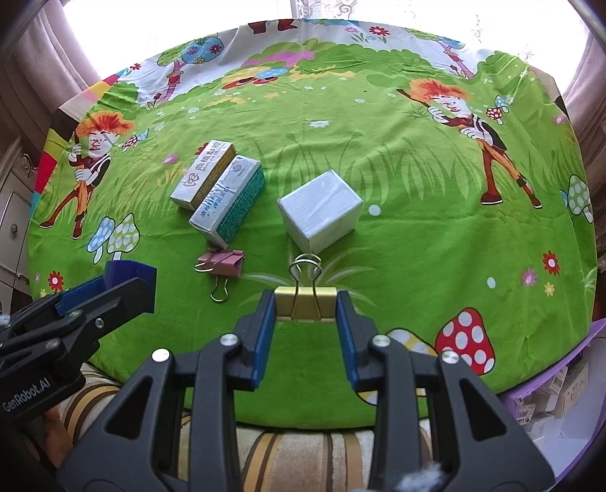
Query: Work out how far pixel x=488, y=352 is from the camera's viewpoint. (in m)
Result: 0.122 meters
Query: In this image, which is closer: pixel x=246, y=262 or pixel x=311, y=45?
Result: pixel x=246, y=262
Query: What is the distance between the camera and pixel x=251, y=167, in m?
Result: 0.174 meters
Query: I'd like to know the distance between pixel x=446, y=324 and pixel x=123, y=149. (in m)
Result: 0.476 meters
